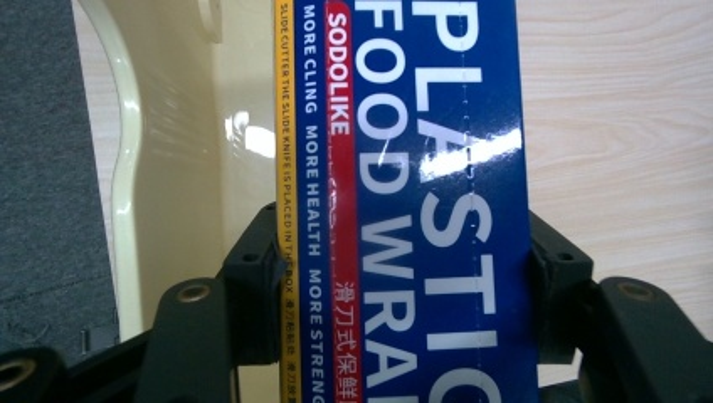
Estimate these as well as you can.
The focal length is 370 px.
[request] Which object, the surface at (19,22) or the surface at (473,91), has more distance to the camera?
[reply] The surface at (19,22) is the farther one.
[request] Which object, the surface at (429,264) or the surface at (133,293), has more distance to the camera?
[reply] The surface at (133,293) is the farther one.
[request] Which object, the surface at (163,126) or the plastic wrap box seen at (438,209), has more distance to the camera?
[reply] The surface at (163,126) is the farther one.
